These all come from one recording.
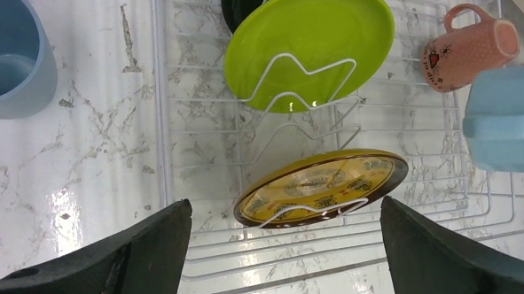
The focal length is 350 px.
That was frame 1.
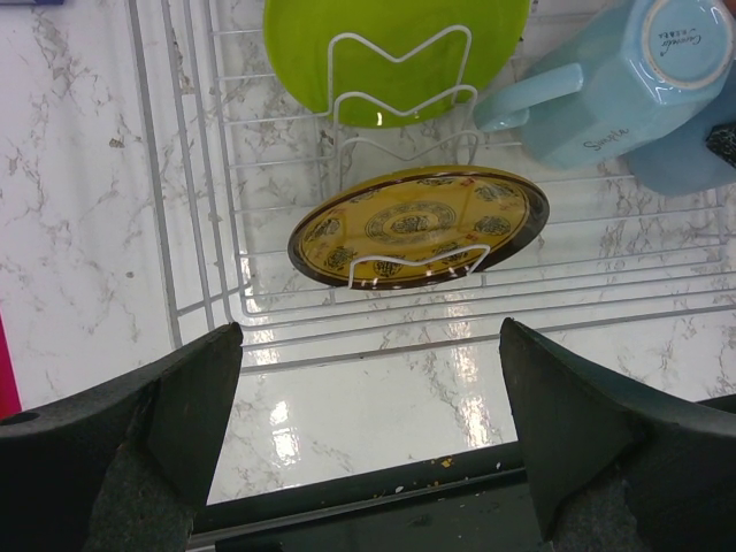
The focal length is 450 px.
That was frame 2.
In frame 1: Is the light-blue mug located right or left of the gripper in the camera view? right
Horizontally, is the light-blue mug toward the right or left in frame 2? right
